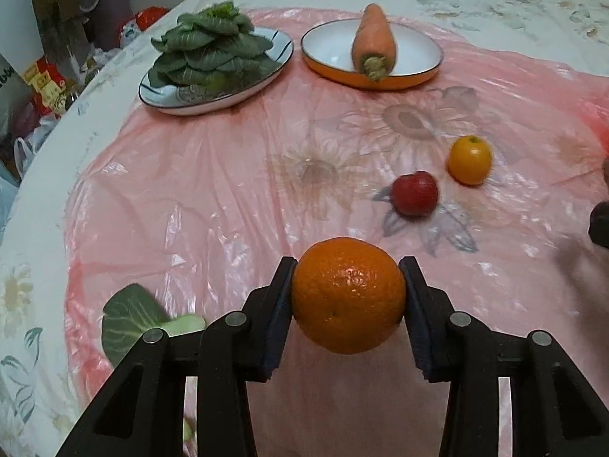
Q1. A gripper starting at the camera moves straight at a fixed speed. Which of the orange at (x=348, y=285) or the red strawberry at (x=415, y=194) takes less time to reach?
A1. the orange

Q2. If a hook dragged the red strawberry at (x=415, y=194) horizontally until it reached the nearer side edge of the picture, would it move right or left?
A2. right

